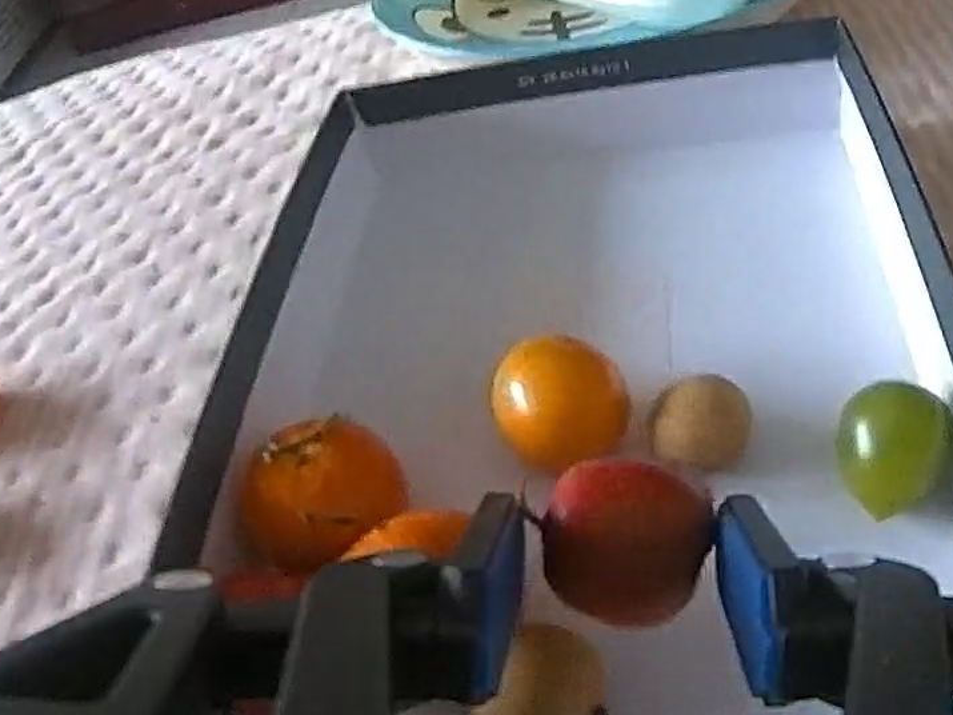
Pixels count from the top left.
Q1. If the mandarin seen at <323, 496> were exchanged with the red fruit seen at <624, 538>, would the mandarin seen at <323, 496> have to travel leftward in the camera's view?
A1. no

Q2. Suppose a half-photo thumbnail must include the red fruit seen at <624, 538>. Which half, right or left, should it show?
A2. right

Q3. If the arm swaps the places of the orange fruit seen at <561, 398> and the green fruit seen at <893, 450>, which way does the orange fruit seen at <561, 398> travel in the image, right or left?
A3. right

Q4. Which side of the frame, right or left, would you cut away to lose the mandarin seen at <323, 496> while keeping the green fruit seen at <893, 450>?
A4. left

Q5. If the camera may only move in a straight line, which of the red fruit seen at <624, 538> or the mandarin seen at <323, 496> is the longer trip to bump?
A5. the mandarin

